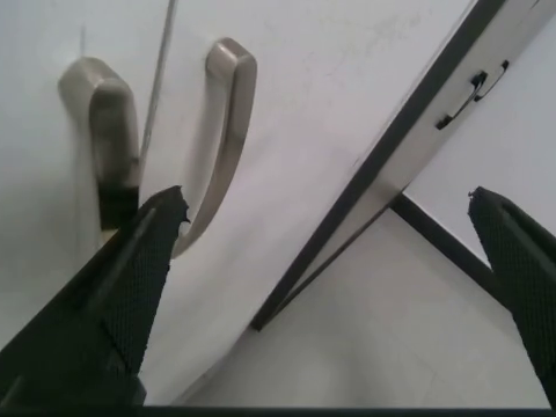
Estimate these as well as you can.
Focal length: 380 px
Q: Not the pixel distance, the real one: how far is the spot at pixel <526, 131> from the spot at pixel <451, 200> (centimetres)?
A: 29.0 cm
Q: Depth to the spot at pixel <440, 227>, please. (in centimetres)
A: 121.9 cm
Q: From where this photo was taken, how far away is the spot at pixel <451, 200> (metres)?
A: 1.176 m
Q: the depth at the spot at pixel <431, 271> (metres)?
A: 1.135 m
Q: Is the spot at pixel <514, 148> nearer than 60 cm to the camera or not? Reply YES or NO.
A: NO
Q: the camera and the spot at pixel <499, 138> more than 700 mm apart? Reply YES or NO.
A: YES
